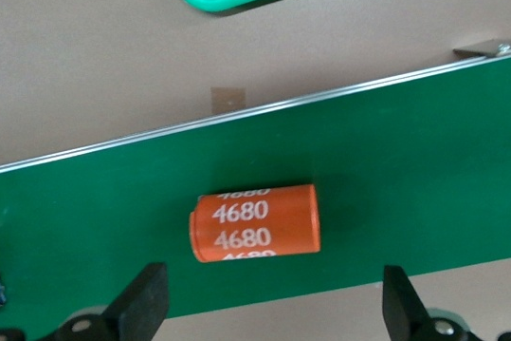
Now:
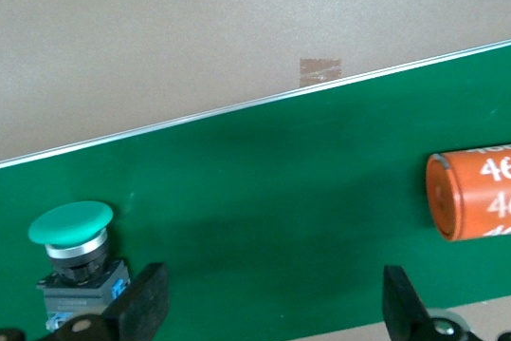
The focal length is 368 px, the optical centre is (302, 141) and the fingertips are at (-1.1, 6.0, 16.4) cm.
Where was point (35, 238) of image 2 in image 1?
out of view
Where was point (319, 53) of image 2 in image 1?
[225, 83]
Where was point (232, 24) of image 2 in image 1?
[149, 59]
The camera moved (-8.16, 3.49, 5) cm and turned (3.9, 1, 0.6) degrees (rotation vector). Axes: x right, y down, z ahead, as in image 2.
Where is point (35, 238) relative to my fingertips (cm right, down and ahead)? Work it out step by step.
In image 1: out of view, so can't triangulate
Depth ≈ 18.5 cm
Right of the camera ≈ -13.6 cm
Down from the camera ≈ 5.0 cm
From the fingertips = (right, down, depth) - fingertips = (-13.6, 5.0, 18.5) - (-1.1, 6.0, 16.4) = (-12.5, -1.0, 2.1) cm
Between the fingers? no
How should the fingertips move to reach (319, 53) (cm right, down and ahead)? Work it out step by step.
In image 1: (225, 83)
Lens distortion: small
Corrected for the turn = (225, 83) rotated by (-3.9, -1, -0.6) degrees = (218, 109)
Disparity in x = 218 - 319 = -101 px
Pixels from centre = 218 - 302 = -84 px
Depth = (focal length · move right - pixels from centre · move ahead) / disparity = (368 · (-8.16) - (-84) · 5) / (-101) = (-3002.88 - (-420)) / (-101) = -2582.88 / (-101) = 25.6 cm
Right of the camera = (x - centre x) · depth / focal length = (319 - 302) · 25.6 / 368 = 1.2 cm
Down from the camera = (y - centre y) · depth / focal length = (53 - 141) · 25.6 / 368 = -6.1 cm
From the fingertips = (right, down, depth) - fingertips = (1.2, -6.1, 25.6) - (-1.1, 6.0, 16.4) = (2.3, -12.1, 9.2) cm
Between the fingers? no
